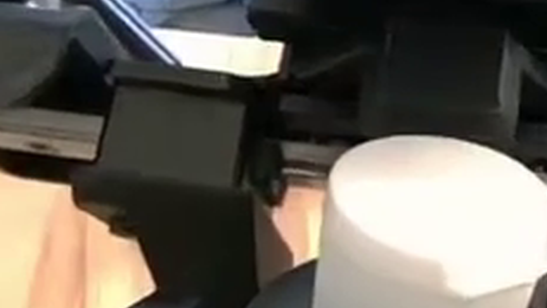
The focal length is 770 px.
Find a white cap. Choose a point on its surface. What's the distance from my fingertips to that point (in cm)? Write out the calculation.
Where the fingertips would meet: at (405, 307), depth ≈ 10.9 cm
White cap: at (436, 249), depth ≈ 8.3 cm
Forward = object depth − fingertip depth = 8.3 − 10.9 = -2.6 cm
Right of the fingertips ≈ 0.1 cm
Down from the fingertips ≈ -1.1 cm
Distance = √(forward² + right² + down²) = √((-2.6)² + 0.1² + (-1.1)²) = 2.8 cm
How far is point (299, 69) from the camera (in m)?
0.124
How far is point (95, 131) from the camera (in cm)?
12.2
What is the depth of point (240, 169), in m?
0.115
